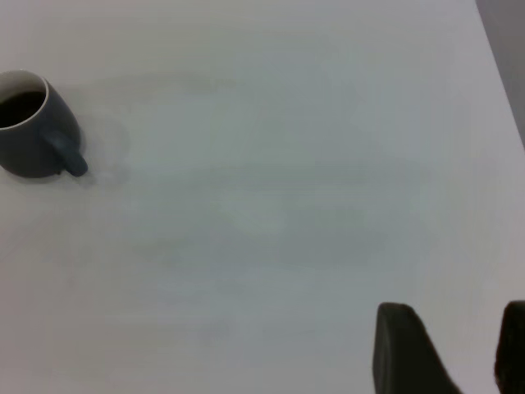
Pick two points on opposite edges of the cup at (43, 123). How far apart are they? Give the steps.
Real size ≈ 10.6 cm
Edge pixels: (43, 79), (43, 177)
Size in the image = 177 - 79 = 98 px
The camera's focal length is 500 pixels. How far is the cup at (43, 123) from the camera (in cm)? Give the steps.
Depth = focal length · real size / size in the image = 500 · 10.6 / 98 = 54.1 cm
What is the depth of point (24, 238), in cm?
51.9
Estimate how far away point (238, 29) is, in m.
0.677
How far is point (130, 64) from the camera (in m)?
0.642
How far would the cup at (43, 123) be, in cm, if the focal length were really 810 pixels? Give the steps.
Depth = focal length · real size / size in the image = 810 · 10.6 / 98 = 87.6 cm
